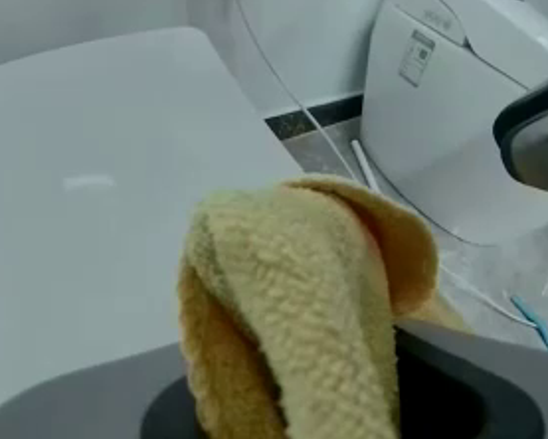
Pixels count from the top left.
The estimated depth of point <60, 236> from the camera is 139 millimetres.
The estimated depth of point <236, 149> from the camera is 177 millimetres.
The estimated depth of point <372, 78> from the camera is 645 millimetres.
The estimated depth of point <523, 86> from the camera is 344 millimetres.
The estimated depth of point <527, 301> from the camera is 574 millimetres.
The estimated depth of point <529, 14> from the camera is 378 millimetres.
